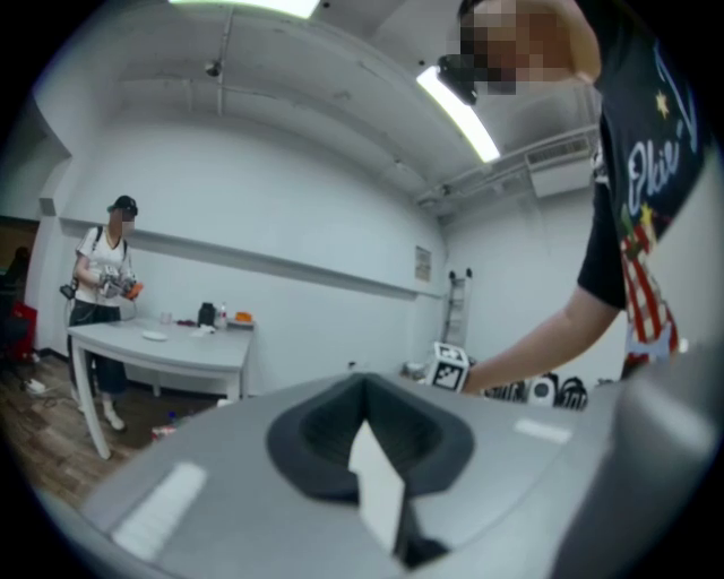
Input: What's the length of the vector from the point at (483,334) to the point at (313,198)? I need it in feet. Digits only.
Output: 10.2
Input: Using depth, how far is the point at (445,157) from the point at (355,345)? I need it in feet. Digits only.
Output: 9.7
Input: Camera distance of the point at (355,345)? I need it in feet. Digits only.
Output: 6.8
Input: If I drew a straight line from the point at (354,309) to the point at (232,308), how long would it be? I need it in feet. Digits only.
Output: 4.4
Input: Tell me the distance from the viewpoint to the point at (313,198). I need it in feet. Digits only.
Output: 5.7
Input: how far away is the point at (445,157) from the camera in this shot
I need it in feet. Digits only.
Output: 6.5
Input: Depth-wise, which is further back, the point at (232,308) or the point at (354,309)?
Output: point at (354,309)
